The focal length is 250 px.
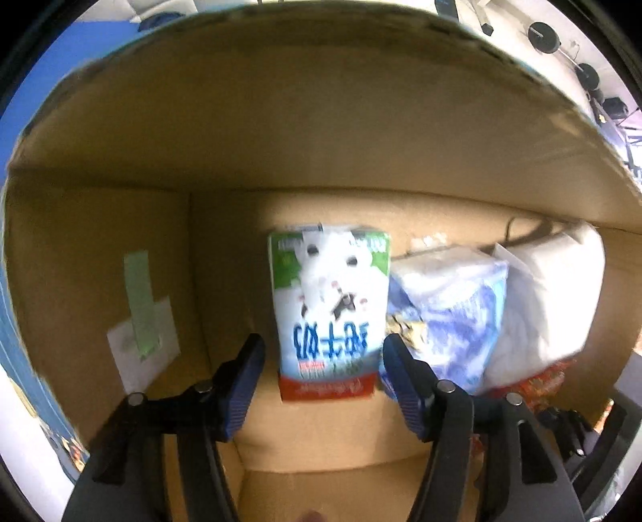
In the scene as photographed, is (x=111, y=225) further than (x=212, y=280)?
No

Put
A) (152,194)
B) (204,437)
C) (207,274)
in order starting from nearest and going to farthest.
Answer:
(204,437) < (152,194) < (207,274)

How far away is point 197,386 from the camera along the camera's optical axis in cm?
7.4

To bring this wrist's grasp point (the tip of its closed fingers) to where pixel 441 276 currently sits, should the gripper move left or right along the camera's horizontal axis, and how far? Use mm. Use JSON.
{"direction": "right", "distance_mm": 62}

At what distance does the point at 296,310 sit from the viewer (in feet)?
0.361

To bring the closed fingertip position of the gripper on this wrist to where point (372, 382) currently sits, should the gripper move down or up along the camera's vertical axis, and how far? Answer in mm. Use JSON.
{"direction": "down", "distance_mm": 25}

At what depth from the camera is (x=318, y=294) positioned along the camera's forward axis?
0.110m

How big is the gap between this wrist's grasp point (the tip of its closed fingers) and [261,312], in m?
0.040

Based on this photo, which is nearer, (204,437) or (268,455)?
(204,437)

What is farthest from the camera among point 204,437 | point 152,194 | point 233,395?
point 152,194

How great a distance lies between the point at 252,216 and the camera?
0.429 ft

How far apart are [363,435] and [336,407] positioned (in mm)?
45

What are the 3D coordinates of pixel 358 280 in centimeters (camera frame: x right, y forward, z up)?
(1.6, 11.0, -0.4)

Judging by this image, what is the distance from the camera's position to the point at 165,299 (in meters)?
0.111

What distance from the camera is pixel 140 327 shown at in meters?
0.091

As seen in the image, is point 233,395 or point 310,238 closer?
point 233,395

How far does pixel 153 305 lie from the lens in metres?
0.101

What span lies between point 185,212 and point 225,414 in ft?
0.364

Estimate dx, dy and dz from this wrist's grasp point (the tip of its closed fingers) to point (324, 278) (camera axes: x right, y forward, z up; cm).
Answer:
(0.1, -2.2, 3.1)

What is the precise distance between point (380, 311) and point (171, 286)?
0.358 ft

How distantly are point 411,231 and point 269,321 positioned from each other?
0.099m

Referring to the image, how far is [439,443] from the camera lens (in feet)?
0.159

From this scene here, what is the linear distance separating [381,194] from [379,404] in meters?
0.142

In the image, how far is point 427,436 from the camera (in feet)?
0.204

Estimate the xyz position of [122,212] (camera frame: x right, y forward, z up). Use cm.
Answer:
(-8.7, 7.9, 2.5)

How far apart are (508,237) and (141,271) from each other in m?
0.218

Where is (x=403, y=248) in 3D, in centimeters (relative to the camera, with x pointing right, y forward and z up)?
(4.6, 13.5, 1.2)
